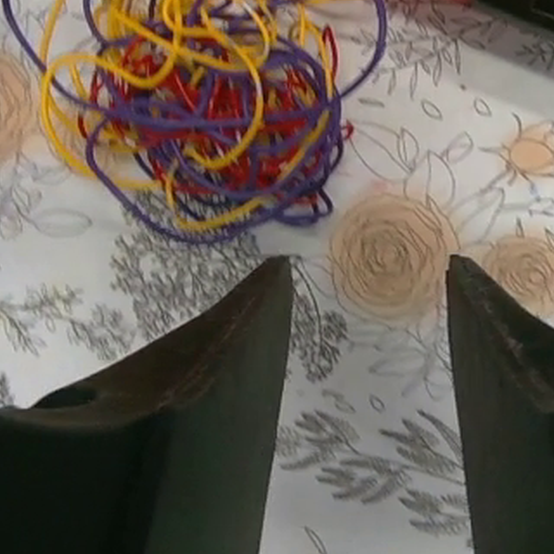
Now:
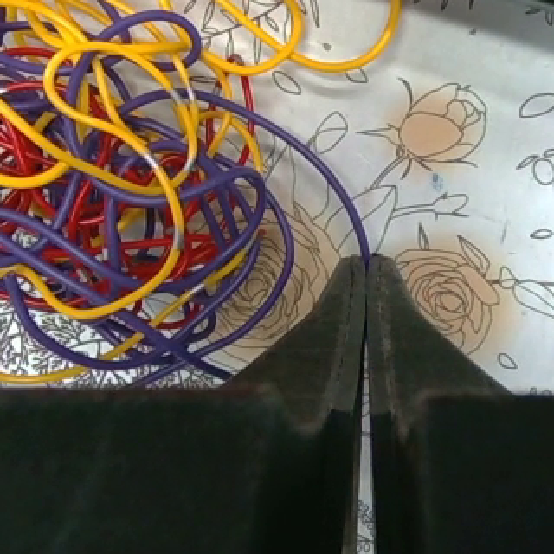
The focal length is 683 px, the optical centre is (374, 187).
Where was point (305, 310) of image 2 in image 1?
[426, 278]
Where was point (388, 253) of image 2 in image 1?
[492, 238]
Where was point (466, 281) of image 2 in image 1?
[548, 262]
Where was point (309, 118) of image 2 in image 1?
[445, 136]
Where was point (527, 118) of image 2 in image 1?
out of view
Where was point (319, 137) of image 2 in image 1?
[451, 150]
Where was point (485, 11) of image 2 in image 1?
out of view
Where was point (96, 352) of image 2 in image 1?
hidden
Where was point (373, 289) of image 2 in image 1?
on the gripper
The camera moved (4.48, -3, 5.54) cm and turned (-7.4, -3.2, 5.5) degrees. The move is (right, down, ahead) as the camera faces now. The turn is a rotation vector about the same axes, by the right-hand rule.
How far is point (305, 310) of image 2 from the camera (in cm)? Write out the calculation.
Same point in image 1: (426, 278)
Lens distortion: small
With the camera's turn undone = (426, 278) rotated by (7.4, 3.2, -5.5) degrees = (468, 182)
Disparity in x = 468 - 305 = 163 px
Pixels from centre = 468 - 374 = 94 px
Depth = (focal length * move right - pixels from centre * move ahead) / disparity = (683 * 4.48 - 94 * 5.54) / 163 = (3059.84 - 520.76) / 163 = 2539.08 / 163 = 15.6 cm
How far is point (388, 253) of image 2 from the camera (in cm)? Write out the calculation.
Same point in image 1: (492, 238)
Lens distortion: small
With the camera's turn undone = (492, 238) rotated by (7.4, 3.2, -5.5) degrees = (532, 136)
Disparity in x = 532 - 388 = 144 px
Pixels from centre = 532 - 374 = 158 px
Depth = (focal length * move right - pixels from centre * move ahead) / disparity = (683 * 4.48 - 158 * 5.54) / 144 = (3059.84 - 875.32) / 144 = 2184.52 / 144 = 15.2 cm
